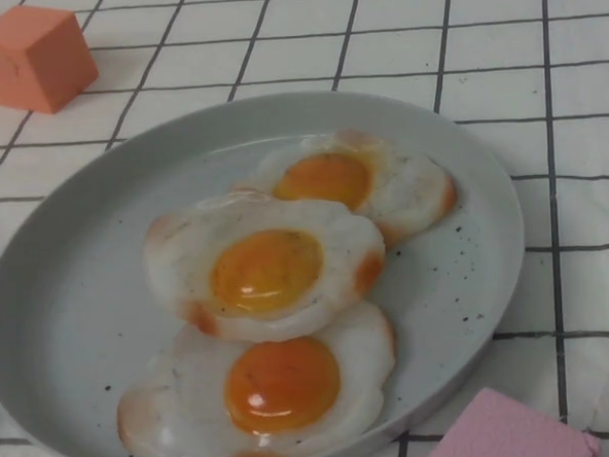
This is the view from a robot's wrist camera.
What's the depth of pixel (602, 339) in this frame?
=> 28.9 cm
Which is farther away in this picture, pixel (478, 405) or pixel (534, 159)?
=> pixel (534, 159)
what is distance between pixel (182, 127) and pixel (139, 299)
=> 8.4 cm
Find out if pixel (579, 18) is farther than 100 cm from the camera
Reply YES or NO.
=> NO
